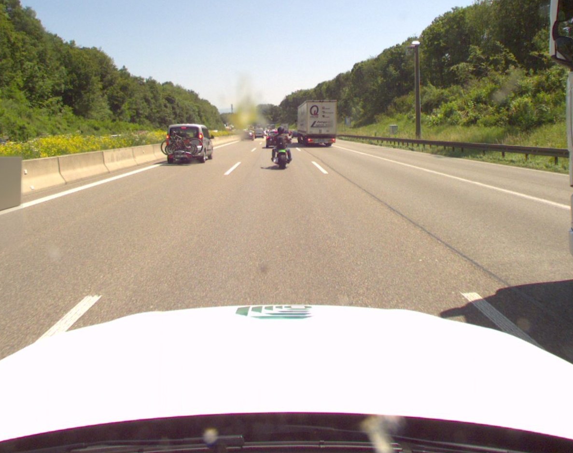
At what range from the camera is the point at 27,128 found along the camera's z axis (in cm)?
5196

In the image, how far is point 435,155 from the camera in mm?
25599

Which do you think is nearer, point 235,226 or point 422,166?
point 235,226

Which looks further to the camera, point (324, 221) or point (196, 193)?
point (196, 193)

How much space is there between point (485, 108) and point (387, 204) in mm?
29399

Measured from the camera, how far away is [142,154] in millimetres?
21354

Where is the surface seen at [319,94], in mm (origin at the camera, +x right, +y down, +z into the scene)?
(2741, -10833, 38050)

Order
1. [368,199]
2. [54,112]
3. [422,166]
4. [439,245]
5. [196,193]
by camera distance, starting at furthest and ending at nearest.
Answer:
[54,112] → [422,166] → [196,193] → [368,199] → [439,245]

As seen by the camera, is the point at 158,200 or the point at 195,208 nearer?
the point at 195,208

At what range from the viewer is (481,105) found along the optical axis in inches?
1363

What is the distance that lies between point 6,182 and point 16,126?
46.9 meters

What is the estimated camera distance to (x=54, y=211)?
899cm

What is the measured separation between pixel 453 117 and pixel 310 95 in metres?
11.9

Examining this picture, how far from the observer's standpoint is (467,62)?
36.4 m

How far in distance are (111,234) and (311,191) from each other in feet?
18.9

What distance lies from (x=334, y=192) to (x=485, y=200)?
3.31 meters

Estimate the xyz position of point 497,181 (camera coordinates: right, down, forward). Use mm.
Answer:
(5803, -1270, 13160)

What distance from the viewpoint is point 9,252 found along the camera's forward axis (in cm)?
613

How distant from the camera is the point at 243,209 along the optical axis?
9057 mm

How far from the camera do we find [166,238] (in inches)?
265

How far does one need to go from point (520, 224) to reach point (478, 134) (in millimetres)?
24510

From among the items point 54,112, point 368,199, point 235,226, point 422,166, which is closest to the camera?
point 235,226

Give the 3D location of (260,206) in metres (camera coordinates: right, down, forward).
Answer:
(-0.52, -0.42, 9.35)
